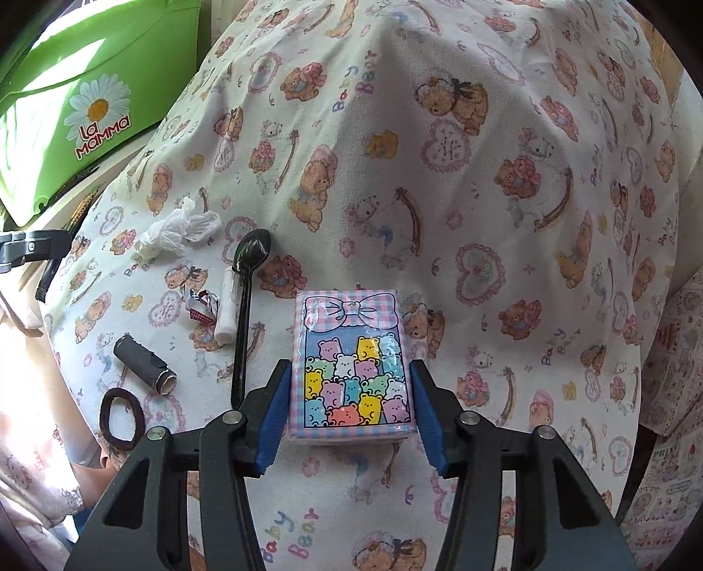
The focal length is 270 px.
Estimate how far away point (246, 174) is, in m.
0.17
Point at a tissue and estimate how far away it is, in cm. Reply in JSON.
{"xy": [181, 225], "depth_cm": 16.5}
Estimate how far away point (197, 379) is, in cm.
12.9
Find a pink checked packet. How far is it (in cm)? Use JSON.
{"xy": [350, 387], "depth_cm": 10.6}
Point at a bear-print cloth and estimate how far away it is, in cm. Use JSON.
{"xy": [455, 157], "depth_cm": 11.9}
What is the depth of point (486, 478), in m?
0.05
